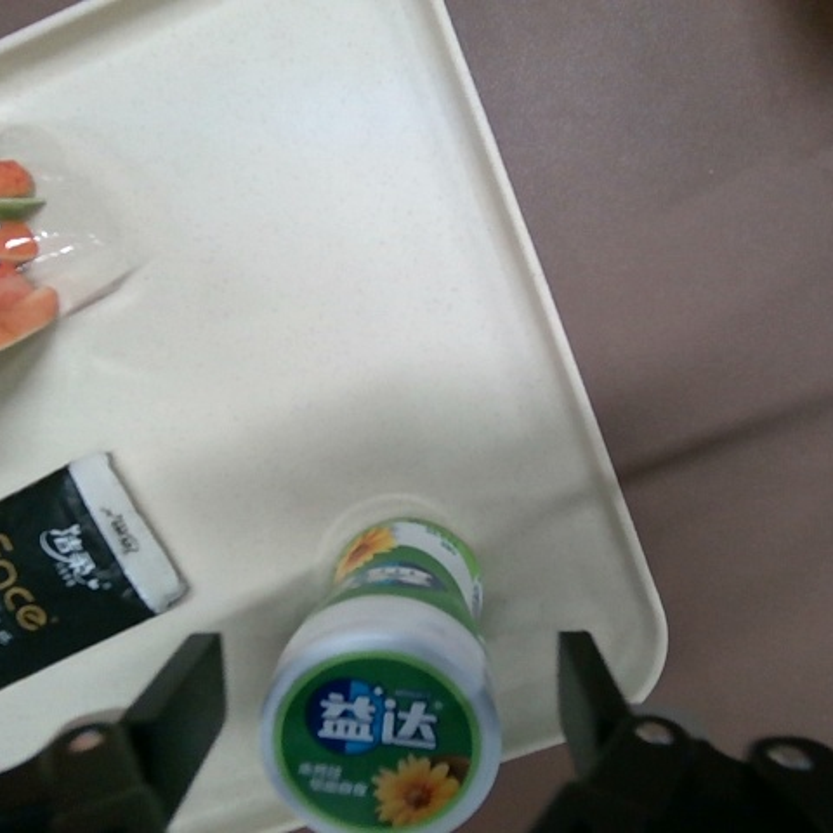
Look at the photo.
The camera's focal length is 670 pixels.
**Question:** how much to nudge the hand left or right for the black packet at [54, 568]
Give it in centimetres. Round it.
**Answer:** 11 centimetres left.

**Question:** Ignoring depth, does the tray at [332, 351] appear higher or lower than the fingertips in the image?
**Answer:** Higher.

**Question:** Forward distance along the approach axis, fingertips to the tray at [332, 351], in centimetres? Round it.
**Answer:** 7 centimetres.

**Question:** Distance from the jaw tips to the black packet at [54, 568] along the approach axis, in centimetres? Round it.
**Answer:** 5 centimetres.

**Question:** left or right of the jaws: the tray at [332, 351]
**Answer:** Left.

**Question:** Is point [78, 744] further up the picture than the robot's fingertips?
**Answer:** No.

